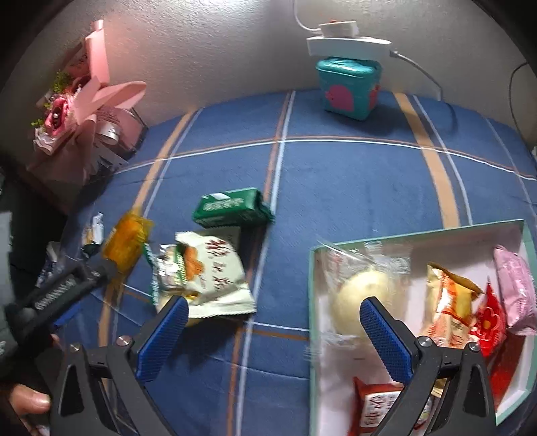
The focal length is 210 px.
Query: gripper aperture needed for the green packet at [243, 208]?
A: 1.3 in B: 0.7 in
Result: A
